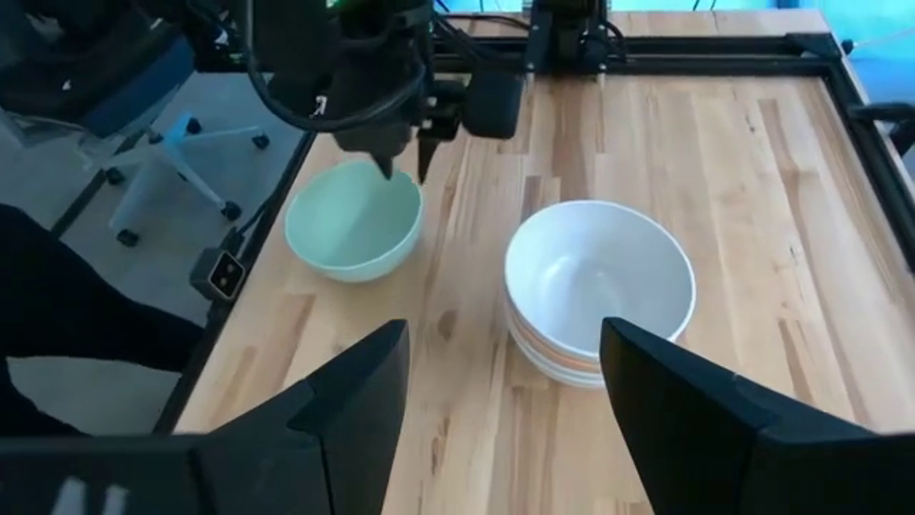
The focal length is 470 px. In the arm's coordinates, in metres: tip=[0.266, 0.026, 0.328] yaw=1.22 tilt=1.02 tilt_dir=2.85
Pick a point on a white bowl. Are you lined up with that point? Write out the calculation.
White bowl: pixel (598, 266)
Where the gripper would land, going straight down: below the picture
Offset right in the picture: about 0.091 m
Offset up in the picture: about 0.205 m
Picture right, in the arm's axes = (cos(yaw), sin(yaw)) = (cos(1.22), sin(1.22)) = (0.344, 0.939)
Picture up, in the arm's axes = (-sin(yaw), cos(yaw)) = (-0.939, 0.344)
Move = offset right * picture right + offset up * picture up = 0.091 * (0.344, 0.939) + 0.205 * (-0.939, 0.344) = (-0.161, 0.156) m
Target = tip + move = (0.266, 0.026) + (-0.161, 0.156) = (0.105, 0.182) m
Length of the move = sqrt((-0.161)^2 + 0.156^2) = 0.224 m
Lined up (within 0.02 m)? 0.224 >= 0.02, so no
